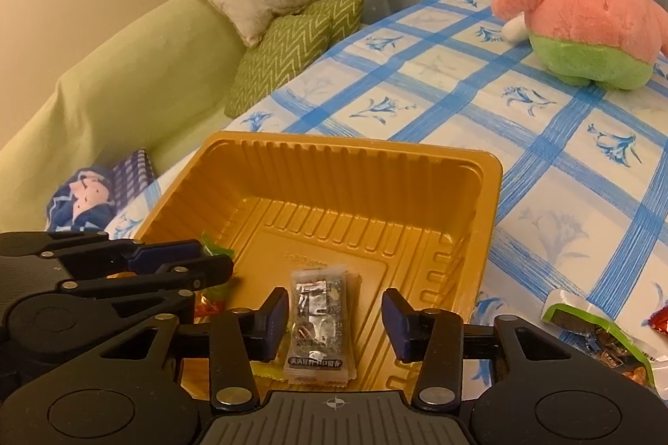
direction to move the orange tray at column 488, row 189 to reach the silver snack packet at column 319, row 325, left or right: left
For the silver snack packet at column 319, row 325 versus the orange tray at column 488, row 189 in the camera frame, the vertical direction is down.
